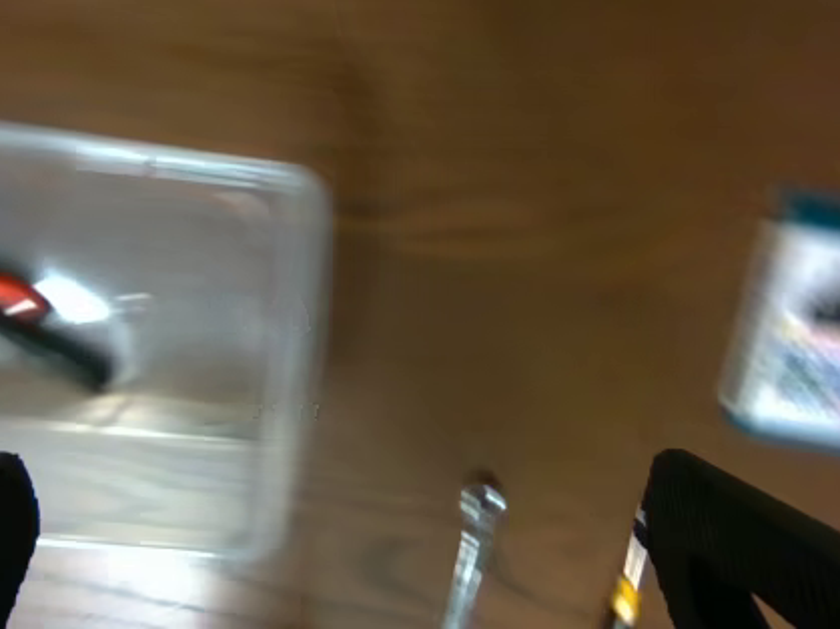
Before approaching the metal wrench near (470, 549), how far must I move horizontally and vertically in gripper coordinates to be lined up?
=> 8.9 centimeters right; 26.4 centimeters down
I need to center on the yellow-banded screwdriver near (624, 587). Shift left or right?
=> Right
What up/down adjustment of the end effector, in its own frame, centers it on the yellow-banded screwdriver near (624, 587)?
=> 29.4 centimeters down
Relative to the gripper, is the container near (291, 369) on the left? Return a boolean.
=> True
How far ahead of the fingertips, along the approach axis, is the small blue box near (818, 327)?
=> 26.1 centimeters
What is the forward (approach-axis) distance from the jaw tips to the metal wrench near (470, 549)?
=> 22.8 centimeters
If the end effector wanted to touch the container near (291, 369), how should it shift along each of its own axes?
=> 2.3 centimeters left; 14.7 centimeters down; 25.7 centimeters forward
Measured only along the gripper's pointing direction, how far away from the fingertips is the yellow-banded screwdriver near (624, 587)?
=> 22.5 centimeters
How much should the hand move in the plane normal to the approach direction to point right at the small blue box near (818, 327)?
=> 28.8 centimeters right; 11.9 centimeters down
